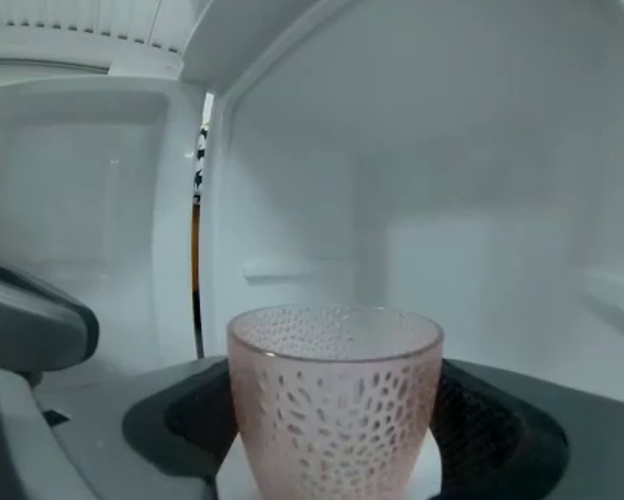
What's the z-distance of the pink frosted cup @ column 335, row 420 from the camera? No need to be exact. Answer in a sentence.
Its depth is about 0.05m.

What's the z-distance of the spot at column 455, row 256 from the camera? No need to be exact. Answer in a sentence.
Its depth is about 0.19m.

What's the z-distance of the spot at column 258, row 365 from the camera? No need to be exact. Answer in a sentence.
Its depth is about 0.06m.

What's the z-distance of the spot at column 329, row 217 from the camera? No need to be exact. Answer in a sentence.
Its depth is about 0.27m.

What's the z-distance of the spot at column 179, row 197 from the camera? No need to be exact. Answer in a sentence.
Its depth is about 0.18m.

